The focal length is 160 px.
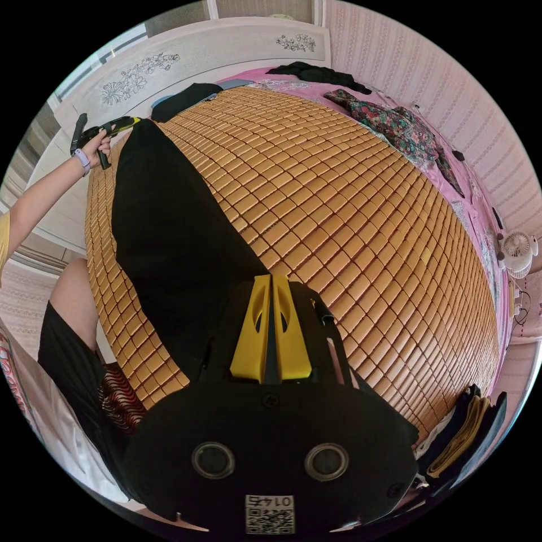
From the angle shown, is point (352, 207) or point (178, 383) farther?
point (352, 207)

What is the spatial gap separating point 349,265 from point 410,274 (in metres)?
0.12

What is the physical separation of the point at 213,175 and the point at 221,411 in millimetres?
326

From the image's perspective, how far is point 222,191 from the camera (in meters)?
0.24

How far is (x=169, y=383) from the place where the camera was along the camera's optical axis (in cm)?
17.9

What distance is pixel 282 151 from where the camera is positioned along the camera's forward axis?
26.1cm

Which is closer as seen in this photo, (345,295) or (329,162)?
(345,295)

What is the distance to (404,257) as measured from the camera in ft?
0.69

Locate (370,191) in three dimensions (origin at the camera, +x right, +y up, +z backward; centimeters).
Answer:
(18.2, 15.6, -23.7)

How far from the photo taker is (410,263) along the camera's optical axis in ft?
0.68

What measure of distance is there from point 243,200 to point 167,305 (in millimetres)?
203

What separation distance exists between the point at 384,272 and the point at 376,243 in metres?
0.05

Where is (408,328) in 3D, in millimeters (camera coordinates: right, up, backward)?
(218, -84, -188)

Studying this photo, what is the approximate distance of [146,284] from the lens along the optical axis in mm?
212

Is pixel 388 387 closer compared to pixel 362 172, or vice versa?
pixel 388 387

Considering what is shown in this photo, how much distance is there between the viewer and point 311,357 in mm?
63

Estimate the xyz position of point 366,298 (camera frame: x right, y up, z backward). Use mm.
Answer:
(137, -34, -205)

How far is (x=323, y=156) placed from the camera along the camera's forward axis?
0.26 metres

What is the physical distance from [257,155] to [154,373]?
428mm

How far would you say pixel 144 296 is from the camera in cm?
20.8

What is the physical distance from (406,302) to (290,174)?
0.967 feet
